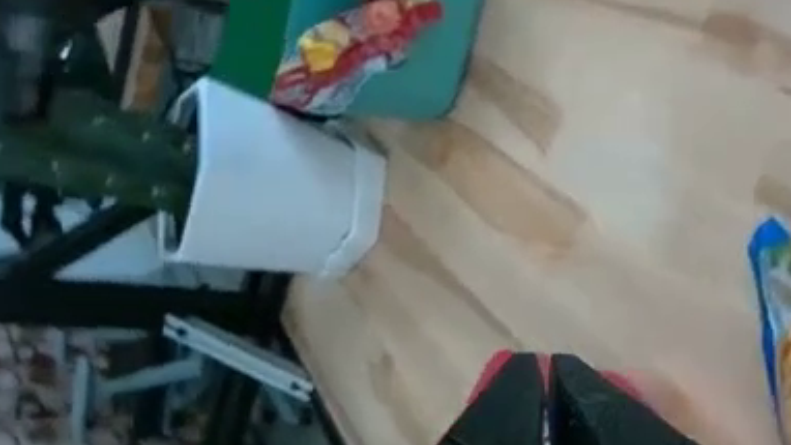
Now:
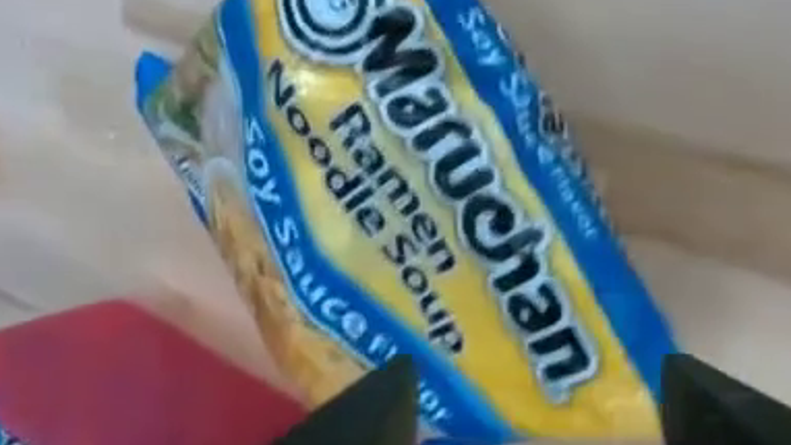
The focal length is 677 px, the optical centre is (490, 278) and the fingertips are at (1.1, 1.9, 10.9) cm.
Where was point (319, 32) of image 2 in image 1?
out of view
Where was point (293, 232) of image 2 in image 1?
out of view
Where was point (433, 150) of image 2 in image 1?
out of view
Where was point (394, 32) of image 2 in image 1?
out of view
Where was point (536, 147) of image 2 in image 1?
out of view
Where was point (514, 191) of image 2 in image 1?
out of view
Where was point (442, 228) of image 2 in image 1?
out of view
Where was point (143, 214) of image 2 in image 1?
[686, 326]
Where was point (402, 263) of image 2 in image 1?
out of view
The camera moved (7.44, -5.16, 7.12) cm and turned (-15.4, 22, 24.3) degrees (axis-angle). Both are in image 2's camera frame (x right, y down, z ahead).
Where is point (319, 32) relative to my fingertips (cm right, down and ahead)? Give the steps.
Same point in image 1: out of view, so can't triangulate
Depth ≈ 12.7 cm
Right of the camera = (x − centre x) × depth ÷ focal length = (319 − 490) × 12.7 ÷ 677 = -3.2 cm
Down from the camera = (y − centre y) × depth ÷ focal length = (32 − 278) × 12.7 ÷ 677 = -4.6 cm
Offset = (right, down, depth) − fingertips = (-3.2, -4.6, 12.7) − (1.1, 1.9, 10.9) = (-4.3, -6.5, 1.8) cm
Between the fingers? no
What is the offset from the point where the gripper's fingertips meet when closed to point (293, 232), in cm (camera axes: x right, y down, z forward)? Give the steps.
Same point in image 1: out of view, so can't triangulate
Depth ≈ 15.2 cm
Right of the camera = (x − centre x) × depth ÷ focal length = (293 − 490) × 15.2 ÷ 677 = -4.4 cm
Down from the camera = (y − centre y) × depth ÷ focal length = (232 − 278) × 15.2 ÷ 677 = -1.0 cm
Offset = (right, down, depth) − fingertips = (-4.4, -1.0, 15.2) − (1.1, 1.9, 10.9) = (-5.5, -2.9, 4.3) cm
Between the fingers? no
